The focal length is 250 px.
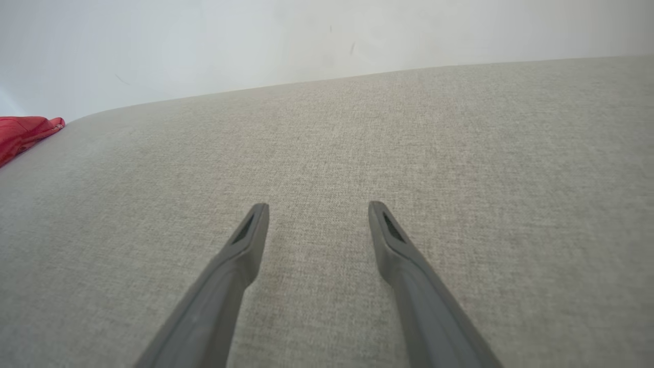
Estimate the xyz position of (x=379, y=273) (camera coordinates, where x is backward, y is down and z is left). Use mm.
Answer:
(-92, 26, -19)

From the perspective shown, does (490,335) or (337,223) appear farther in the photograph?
(337,223)

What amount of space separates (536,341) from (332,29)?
47.8 cm

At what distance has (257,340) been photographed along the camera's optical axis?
3.45 inches

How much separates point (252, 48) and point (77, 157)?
345 mm

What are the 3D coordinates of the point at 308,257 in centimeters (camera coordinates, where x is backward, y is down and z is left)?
(-10.5, 2.3, 0.7)

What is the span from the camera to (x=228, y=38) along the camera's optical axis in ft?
1.527

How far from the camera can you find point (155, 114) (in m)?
0.306

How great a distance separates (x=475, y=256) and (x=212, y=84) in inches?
23.82

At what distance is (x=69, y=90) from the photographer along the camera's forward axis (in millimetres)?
659

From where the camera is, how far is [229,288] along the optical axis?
71mm

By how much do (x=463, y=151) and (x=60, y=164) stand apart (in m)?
0.367

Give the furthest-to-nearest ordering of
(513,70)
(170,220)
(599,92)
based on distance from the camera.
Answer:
(513,70) > (599,92) > (170,220)

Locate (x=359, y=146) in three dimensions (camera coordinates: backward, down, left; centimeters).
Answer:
(-15.6, -3.5, -2.0)

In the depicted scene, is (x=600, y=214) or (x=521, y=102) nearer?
(x=600, y=214)

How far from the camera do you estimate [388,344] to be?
0.079 m

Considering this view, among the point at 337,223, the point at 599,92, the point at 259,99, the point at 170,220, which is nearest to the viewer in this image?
the point at 337,223

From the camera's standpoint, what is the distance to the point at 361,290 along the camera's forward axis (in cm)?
9.2

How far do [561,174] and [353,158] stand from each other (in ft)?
0.325

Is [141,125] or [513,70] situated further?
[141,125]

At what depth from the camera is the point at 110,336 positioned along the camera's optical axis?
100 millimetres

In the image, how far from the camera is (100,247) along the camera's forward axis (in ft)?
0.446

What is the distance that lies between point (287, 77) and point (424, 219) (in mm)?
470
